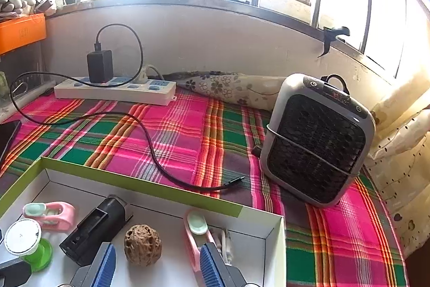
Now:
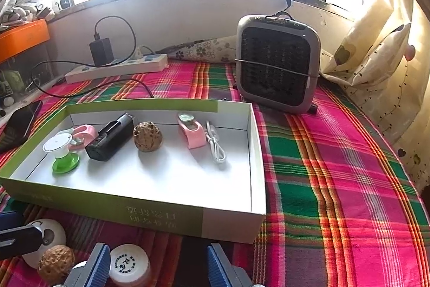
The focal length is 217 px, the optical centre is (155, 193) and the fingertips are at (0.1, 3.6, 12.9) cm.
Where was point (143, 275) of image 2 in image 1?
out of view
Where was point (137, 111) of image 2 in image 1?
[132, 193]
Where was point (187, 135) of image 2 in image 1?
[195, 255]
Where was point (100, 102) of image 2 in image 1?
[85, 164]
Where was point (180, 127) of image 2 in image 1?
[185, 232]
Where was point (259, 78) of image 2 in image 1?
[290, 162]
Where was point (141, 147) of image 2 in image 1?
[133, 263]
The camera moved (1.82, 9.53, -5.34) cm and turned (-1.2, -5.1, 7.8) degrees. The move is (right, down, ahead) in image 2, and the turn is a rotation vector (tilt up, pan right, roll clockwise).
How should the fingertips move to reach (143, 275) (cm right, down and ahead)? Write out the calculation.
Match in image 1: out of view, so can't triangulate
Estimated depth ≈ 12.0 cm
Right of the camera ≈ -0.7 cm
Down from the camera ≈ 4.8 cm
From the fingertips = (right, down, depth) − fingertips = (-0.7, 4.8, 12.0) − (0.1, 3.6, 12.9) = (-0.8, 1.2, -0.9) cm
If I closed now, would that point be between the fingertips? yes
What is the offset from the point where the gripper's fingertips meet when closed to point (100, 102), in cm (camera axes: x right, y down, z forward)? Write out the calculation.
Match in image 1: (85, 164)
Lens distortion: too large to triangulate
Estimated depth ≈ 25.1 cm
Right of the camera ≈ -7.0 cm
Down from the camera ≈ -11.5 cm
From the fingertips = (right, down, depth) − fingertips = (-7.0, -11.5, 25.1) − (0.1, 3.6, 12.9) = (-7.1, -15.1, 12.2) cm
If I closed now, would that point be between the fingertips? no
